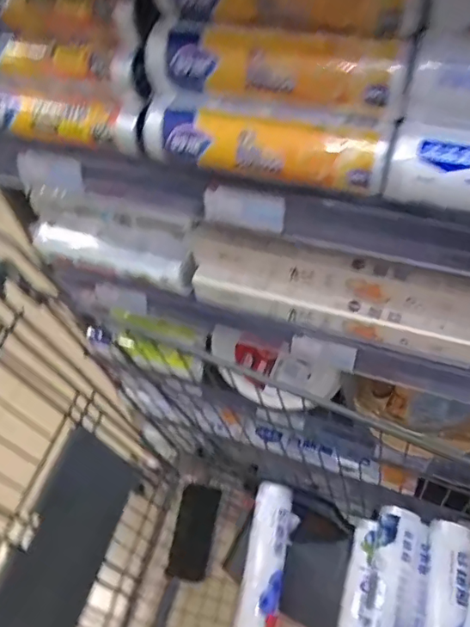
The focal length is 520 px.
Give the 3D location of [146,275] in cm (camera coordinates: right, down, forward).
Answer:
(-10.4, -4.5, 61.3)

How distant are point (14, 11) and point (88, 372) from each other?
17.65 inches

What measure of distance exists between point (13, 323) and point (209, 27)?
0.402m

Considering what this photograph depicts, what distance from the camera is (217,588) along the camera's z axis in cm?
80.8

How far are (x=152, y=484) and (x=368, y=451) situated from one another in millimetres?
354

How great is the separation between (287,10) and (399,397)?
50.6 centimetres

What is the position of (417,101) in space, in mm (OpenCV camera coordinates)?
(127, -148, 352)

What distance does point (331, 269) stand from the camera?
1.742ft

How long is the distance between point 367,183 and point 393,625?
1.829 feet

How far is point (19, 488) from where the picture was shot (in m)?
0.616

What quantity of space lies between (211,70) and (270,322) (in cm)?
29.3

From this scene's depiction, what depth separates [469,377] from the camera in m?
0.544

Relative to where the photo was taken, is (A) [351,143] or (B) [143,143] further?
(B) [143,143]

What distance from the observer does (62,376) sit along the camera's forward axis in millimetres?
681

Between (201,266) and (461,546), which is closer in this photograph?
(201,266)

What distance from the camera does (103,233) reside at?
0.643m

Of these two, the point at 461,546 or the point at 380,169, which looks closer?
the point at 380,169

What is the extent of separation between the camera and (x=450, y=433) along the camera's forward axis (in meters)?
0.678

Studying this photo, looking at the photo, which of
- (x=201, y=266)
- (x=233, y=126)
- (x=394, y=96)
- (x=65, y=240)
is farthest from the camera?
(x=65, y=240)

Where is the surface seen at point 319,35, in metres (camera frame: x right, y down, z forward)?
(0.061, -0.200, 0.366)

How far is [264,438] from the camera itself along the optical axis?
0.916 meters

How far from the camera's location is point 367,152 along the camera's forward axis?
38.1cm

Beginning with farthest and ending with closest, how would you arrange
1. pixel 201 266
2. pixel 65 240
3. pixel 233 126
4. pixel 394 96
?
pixel 65 240 > pixel 201 266 > pixel 233 126 > pixel 394 96
